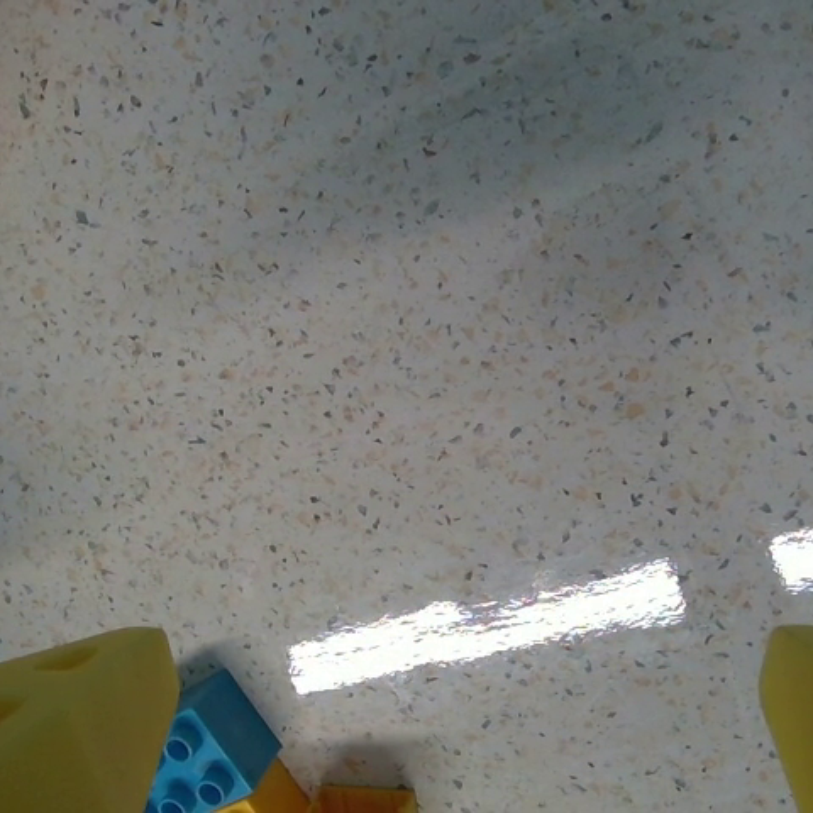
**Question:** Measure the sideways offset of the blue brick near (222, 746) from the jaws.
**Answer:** Left by 7.0 centimeters.

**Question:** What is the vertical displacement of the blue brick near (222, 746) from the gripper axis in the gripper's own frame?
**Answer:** Down by 9.9 centimeters.

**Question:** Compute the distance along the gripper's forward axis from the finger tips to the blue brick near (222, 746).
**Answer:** 6.0 centimeters.

